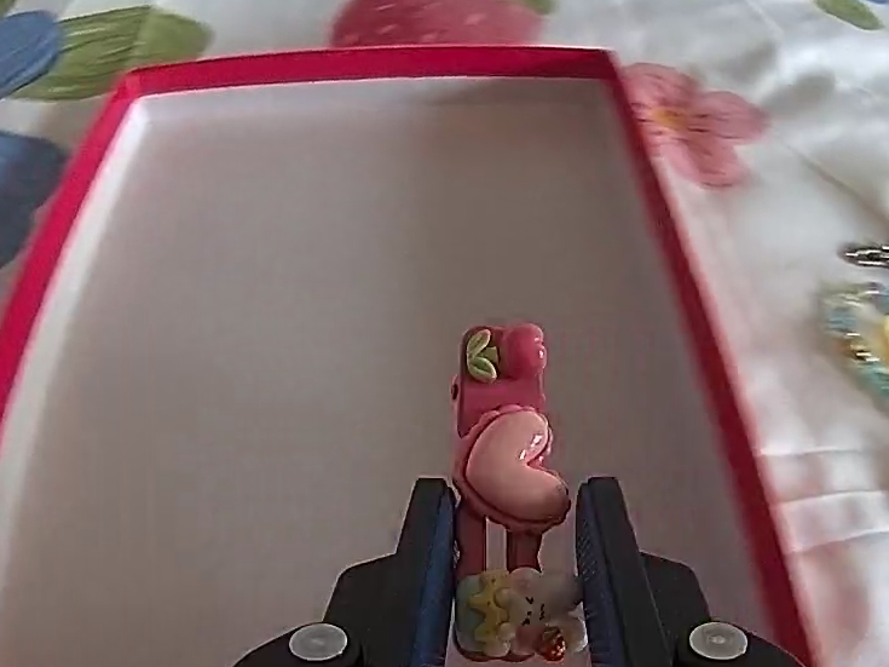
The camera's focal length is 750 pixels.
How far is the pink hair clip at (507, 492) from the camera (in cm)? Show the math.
Real span ≈ 1.8 cm
Opposite edges: (458, 493), (569, 491)
Span in the image = sqrt((569 - 458)^2 + (493 - 491)^2) = 111 px
Distance = focal length * real span / span in the image = 750 * 1.8 / 111 = 12.2 cm
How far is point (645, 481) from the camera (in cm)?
20.7
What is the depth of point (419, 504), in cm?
11.5
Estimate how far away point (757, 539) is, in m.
0.173
